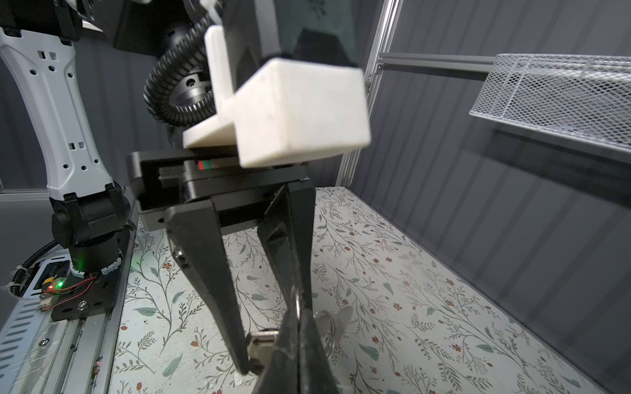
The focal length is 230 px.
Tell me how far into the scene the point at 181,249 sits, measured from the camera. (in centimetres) 10.0 centimetres, roughly.
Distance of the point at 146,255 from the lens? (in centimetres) 43.7 centimetres or so.
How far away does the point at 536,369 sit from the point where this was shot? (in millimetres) About 437 millimetres from the camera.
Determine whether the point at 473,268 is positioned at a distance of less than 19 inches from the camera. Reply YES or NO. NO.
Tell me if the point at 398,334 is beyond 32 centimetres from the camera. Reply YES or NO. YES.
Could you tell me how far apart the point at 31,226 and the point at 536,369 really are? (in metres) My estimate is 0.987 metres.
